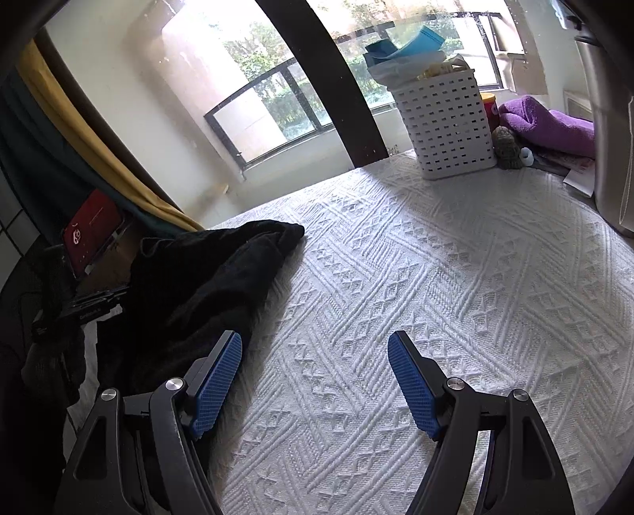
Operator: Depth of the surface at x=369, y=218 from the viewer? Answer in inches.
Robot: 9.8 in.
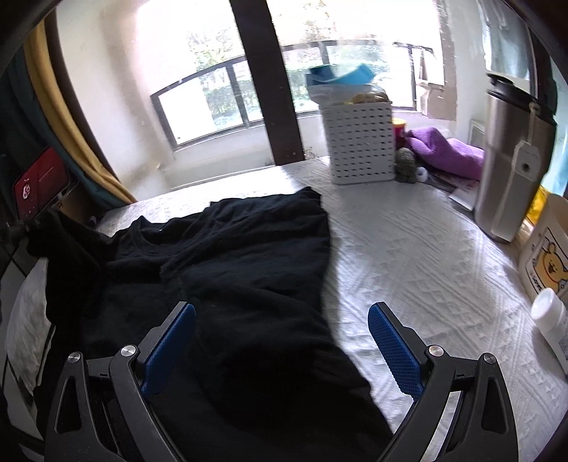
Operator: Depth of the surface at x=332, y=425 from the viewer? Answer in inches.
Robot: 3.7 in.
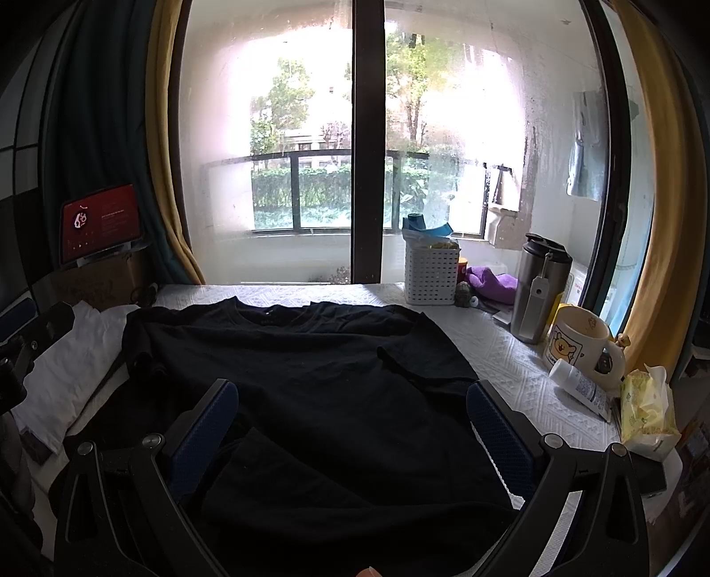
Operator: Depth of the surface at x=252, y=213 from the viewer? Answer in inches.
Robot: 24.1 in.
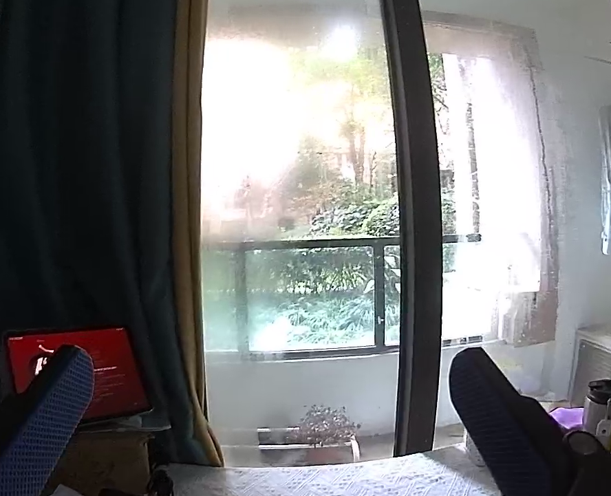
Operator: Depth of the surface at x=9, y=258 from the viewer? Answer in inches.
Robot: 23.7 in.
